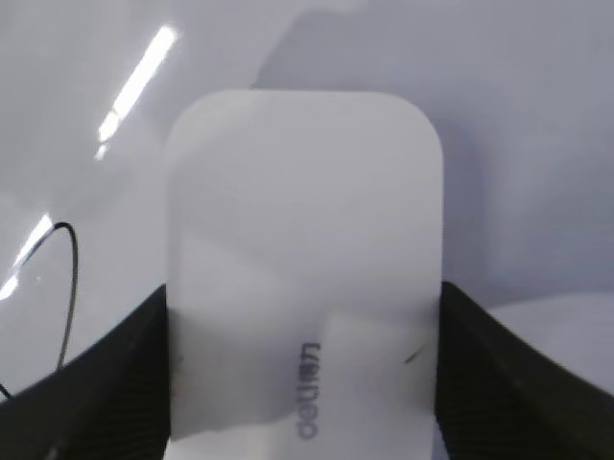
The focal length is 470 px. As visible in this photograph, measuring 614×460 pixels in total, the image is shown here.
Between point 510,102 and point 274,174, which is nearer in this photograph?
point 274,174

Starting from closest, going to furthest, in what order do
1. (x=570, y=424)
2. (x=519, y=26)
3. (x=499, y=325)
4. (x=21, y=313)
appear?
(x=570, y=424) → (x=499, y=325) → (x=519, y=26) → (x=21, y=313)

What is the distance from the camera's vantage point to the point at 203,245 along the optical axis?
0.099 metres

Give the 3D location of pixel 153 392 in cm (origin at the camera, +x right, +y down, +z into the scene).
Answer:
(-3.0, 3.5, 9.2)

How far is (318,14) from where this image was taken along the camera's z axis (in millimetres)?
135

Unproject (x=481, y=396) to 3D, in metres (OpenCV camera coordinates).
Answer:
(0.031, 0.033, 0.085)

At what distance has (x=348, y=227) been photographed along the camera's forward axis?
100mm

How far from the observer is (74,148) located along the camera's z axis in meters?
0.159

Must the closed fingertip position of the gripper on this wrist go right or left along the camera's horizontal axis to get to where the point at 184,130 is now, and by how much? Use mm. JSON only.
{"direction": "left", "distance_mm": 24}

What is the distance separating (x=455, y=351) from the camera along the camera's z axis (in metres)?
0.097

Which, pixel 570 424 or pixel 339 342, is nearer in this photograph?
pixel 570 424

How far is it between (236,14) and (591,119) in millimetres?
103

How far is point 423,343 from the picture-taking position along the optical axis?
104 millimetres

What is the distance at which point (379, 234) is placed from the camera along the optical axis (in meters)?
0.101

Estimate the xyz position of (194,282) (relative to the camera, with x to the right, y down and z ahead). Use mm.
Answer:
(-24, 15, 100)

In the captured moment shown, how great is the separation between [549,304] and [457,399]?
57 millimetres

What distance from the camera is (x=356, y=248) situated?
0.331 feet

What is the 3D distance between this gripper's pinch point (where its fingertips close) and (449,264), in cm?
4.8

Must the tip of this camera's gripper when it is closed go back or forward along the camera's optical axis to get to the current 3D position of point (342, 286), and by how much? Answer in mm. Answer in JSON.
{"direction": "back", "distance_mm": 20}

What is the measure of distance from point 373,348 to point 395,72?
77 mm

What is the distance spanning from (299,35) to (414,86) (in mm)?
36

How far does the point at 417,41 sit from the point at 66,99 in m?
0.113

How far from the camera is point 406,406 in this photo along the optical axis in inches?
4.13

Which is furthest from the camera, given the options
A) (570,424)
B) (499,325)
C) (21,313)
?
(21,313)

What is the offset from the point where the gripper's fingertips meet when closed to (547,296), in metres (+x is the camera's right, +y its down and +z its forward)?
(0.070, -0.001, 0.015)

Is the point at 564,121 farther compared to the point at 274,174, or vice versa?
the point at 564,121

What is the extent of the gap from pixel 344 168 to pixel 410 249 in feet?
0.074
